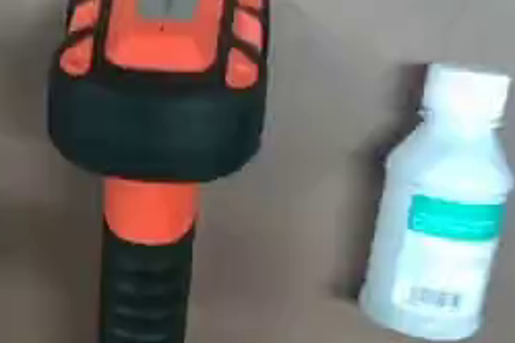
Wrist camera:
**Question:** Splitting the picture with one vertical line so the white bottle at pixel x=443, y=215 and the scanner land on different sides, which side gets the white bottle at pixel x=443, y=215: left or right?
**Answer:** right

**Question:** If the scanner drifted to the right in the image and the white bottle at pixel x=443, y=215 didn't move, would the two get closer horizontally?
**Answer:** yes

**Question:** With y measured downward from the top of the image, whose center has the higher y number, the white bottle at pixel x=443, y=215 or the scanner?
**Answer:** the white bottle

